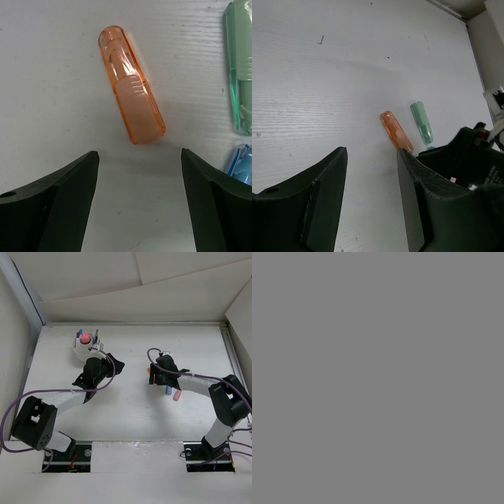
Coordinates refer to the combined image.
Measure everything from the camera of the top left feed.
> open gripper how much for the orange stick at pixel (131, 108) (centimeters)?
2.5cm
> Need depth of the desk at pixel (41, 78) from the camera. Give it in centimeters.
16.5cm
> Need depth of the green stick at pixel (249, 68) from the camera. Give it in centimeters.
12.3cm
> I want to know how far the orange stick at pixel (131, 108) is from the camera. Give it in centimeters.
14.3cm
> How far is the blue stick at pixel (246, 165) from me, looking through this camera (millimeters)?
136mm
